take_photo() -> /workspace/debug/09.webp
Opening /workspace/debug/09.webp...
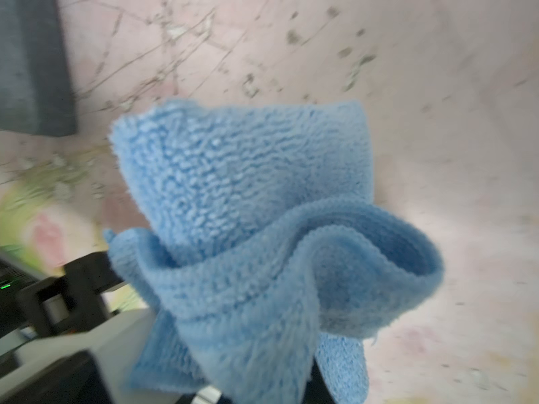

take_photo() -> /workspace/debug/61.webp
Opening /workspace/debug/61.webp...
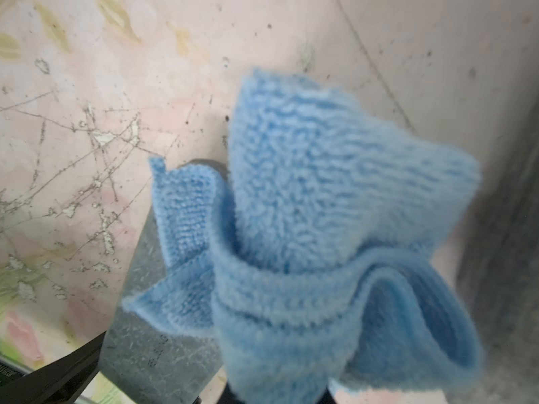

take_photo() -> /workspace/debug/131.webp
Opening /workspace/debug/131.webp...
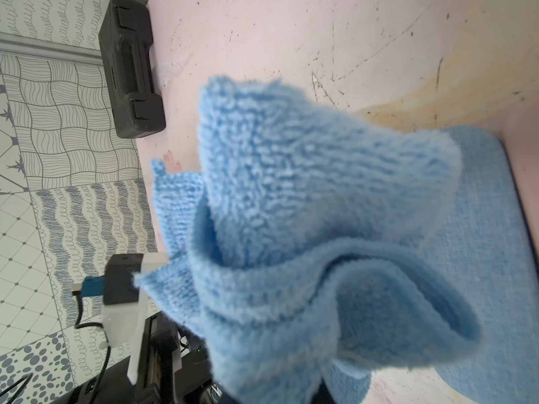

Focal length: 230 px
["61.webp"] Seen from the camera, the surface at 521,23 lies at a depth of 0.075 meters.
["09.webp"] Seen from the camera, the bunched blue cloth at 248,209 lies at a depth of 0.058 meters.
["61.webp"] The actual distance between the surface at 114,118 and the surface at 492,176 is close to 0.189 meters.
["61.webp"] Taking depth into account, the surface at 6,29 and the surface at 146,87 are 0.099 meters apart.
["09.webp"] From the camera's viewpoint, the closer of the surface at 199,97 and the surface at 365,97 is the surface at 365,97.
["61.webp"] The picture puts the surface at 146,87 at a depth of 0.121 meters.
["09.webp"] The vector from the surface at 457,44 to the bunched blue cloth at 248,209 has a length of 0.143 meters.
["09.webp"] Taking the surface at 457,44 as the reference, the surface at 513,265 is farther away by 0.023 meters.
